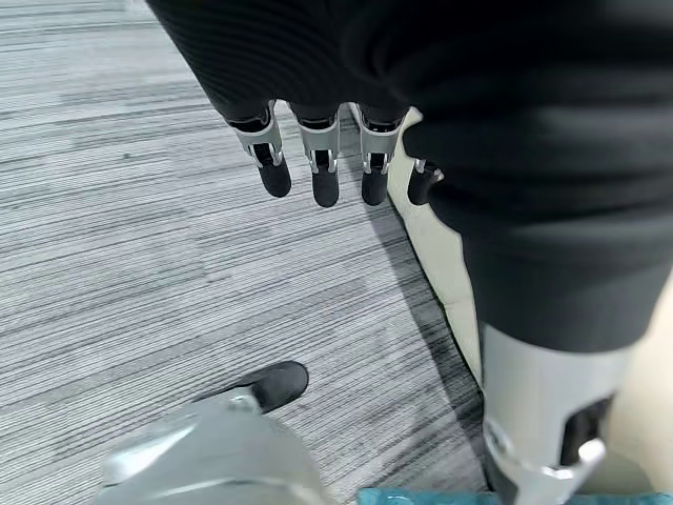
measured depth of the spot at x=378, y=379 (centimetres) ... 58.3
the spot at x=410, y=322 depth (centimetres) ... 63.2
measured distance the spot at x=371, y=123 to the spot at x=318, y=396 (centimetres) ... 49.7
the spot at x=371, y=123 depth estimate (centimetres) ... 14.3
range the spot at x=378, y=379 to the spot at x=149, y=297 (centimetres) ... 41.3
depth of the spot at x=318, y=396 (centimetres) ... 55.4
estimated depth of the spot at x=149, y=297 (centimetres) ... 55.1
